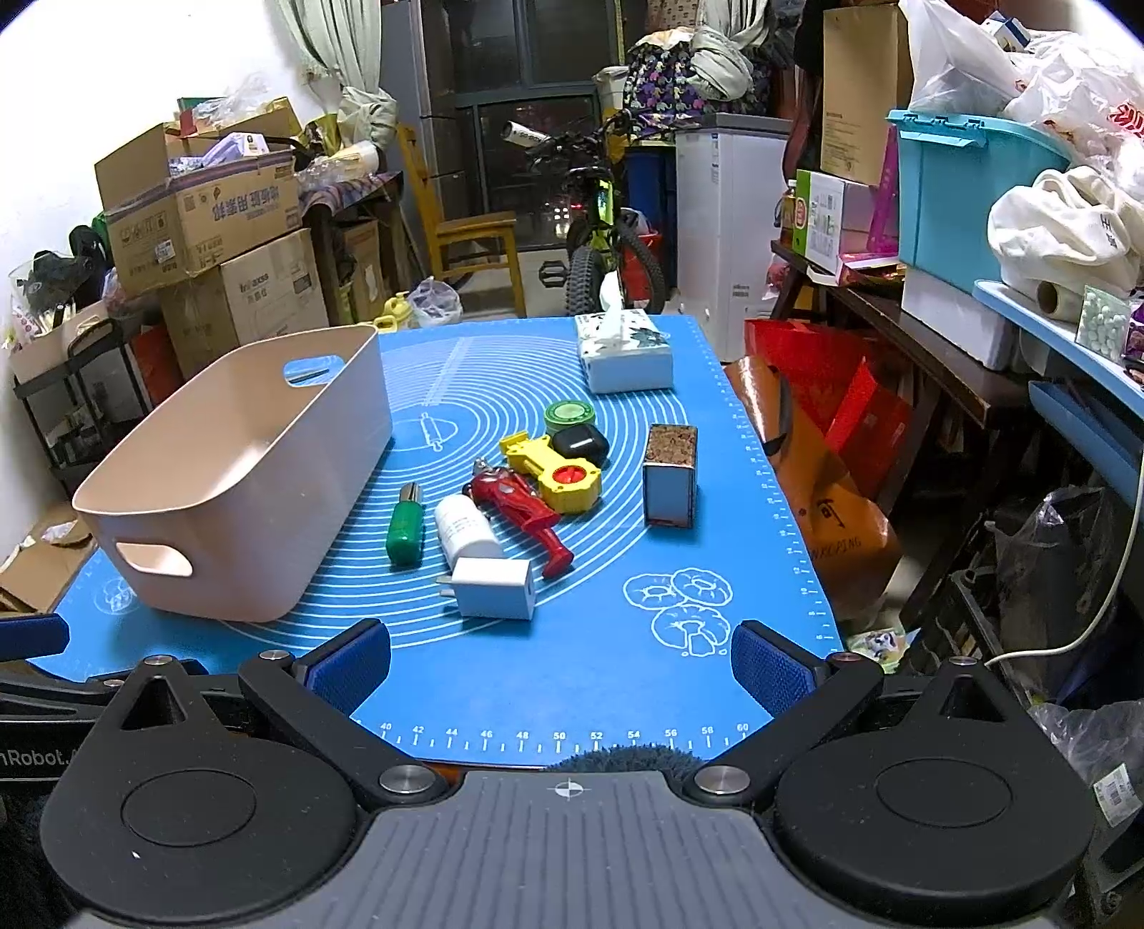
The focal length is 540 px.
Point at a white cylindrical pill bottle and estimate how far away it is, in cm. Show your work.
Location: (465, 531)
Edge pixels: (440, 541), (488, 521)
Span in pixels = sqrt((488 - 440)^2 + (541 - 521)^2) = 52 px
True span: about 3.5 cm
Depth = focal length * true span / span in pixels = 540 * 3.5 / 52 = 36.3 cm
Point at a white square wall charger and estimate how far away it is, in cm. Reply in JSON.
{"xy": [497, 588], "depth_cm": 30.9}
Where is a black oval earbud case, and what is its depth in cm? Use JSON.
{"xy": [580, 444], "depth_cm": 44.0}
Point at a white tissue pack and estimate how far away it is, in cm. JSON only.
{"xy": [624, 354], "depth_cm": 53.0}
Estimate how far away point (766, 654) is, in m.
0.112
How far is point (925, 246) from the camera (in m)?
0.621
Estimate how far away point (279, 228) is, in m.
1.065
